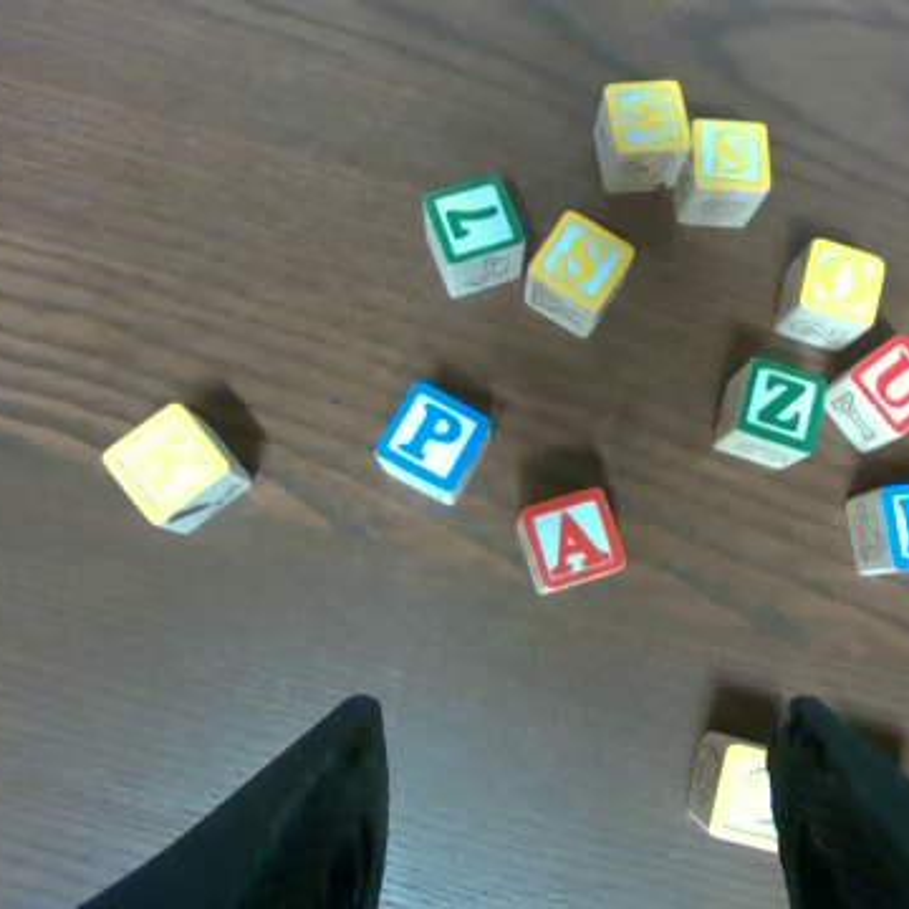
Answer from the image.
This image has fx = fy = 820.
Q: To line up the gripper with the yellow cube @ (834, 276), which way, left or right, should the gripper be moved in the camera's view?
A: Right
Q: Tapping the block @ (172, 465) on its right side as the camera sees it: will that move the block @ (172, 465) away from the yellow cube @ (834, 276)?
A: Yes
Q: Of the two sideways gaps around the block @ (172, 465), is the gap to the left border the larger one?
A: No
